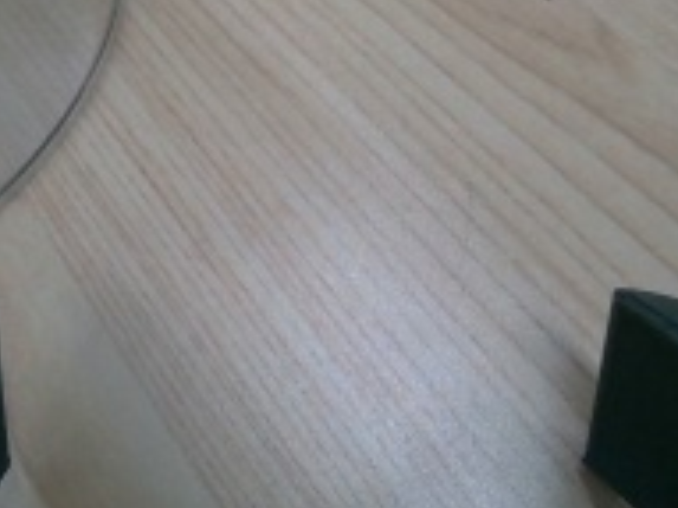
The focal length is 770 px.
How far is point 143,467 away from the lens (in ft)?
0.34

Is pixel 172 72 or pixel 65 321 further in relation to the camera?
pixel 172 72

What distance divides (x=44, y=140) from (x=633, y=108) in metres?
0.10

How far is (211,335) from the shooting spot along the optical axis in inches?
4.40

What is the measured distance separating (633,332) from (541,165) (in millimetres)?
48

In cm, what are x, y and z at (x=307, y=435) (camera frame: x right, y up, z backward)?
(-0.5, -2.5, -10.6)

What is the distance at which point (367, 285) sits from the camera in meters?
0.12

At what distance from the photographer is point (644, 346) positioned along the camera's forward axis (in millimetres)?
82

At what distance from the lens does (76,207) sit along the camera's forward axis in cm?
12.1

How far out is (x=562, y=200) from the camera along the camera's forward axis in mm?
123

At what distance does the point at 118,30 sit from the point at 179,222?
4.2cm

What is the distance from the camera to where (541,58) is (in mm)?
134

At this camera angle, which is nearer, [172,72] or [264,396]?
[264,396]

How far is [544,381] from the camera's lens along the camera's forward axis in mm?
110

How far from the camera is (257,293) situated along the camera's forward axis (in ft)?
0.38

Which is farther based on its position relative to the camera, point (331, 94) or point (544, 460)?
point (331, 94)

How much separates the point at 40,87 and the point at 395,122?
2.42 inches

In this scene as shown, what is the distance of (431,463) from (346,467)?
0.01m

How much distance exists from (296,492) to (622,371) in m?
0.04

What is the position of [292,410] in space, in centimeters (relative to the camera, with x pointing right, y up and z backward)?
(-0.7, -2.2, -10.7)

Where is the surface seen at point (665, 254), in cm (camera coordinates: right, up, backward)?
(4.7, 0.0, -11.9)
